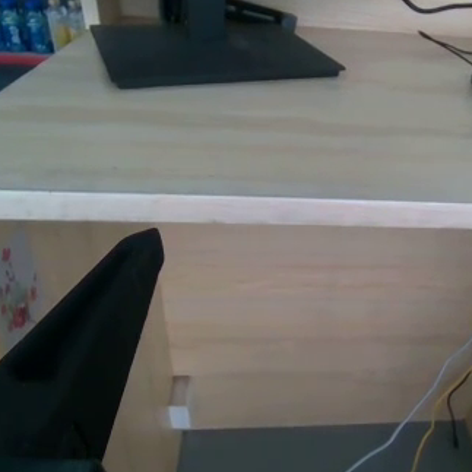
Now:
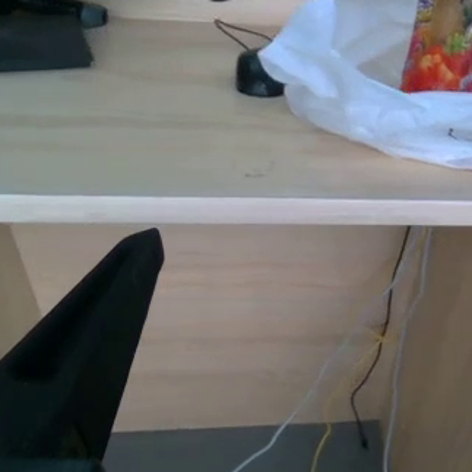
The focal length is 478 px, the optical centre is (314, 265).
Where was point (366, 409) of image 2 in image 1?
[460, 409]
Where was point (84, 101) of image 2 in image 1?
[373, 110]
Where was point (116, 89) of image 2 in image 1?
[388, 98]
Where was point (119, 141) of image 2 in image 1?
[453, 150]
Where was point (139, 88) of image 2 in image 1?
[406, 97]
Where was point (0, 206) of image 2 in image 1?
[413, 214]
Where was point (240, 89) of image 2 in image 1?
out of view
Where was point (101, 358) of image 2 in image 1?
on the gripper
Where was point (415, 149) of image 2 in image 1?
out of view
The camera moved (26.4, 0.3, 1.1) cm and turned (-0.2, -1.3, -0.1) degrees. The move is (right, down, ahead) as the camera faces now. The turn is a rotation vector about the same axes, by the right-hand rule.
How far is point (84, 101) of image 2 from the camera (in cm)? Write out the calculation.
Same point in image 1: (373, 110)
Lens distortion: small
With the camera's turn undone = (373, 110) rotated by (0.2, 1.3, 0.1) degrees = (384, 108)
Shift in x = 384 - 84 = 300 px
Pixels from centre = 384 - 314 = 70 px
Depth = (focal length × move right - pixels from centre × move ahead) / shift = (478 × 26.4 - 70 × 1.1) / 300 = (12619.2 - 77) / 300 = 12542.2 / 300 = 41.8 cm
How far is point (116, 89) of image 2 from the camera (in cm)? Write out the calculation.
Same point in image 1: (388, 98)
Lens distortion: small
With the camera's turn undone = (388, 98) rotated by (0.2, 1.3, 0.1) degrees = (400, 96)
Shift in x = 400 - 116 = 284 px
Pixels from centre = 400 - 314 = 86 px
Depth = (focal length × move right - pixels from centre × move ahead) / shift = (478 × 26.4 - 86 × 1.1) / 284 = (12619.2 - 94.6) / 284 = 12524.6 / 284 = 44.1 cm
